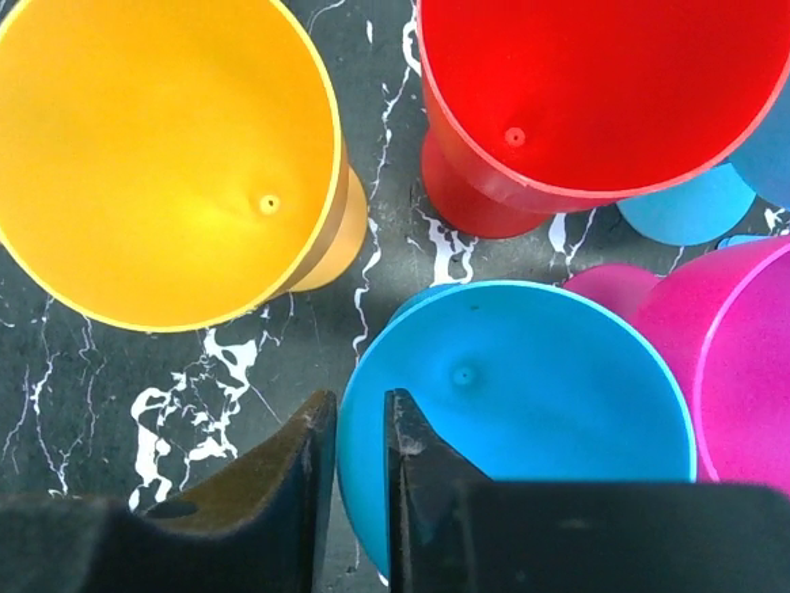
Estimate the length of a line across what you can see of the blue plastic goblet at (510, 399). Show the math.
True span: about 7.5 cm
Opposite edges: (337, 455), (657, 353)
Span in the image = sqrt((657 - 337)^2 + (455 - 353)^2) = 336 px
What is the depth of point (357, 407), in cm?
14.3
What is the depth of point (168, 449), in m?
0.304
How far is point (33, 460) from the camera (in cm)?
30.6
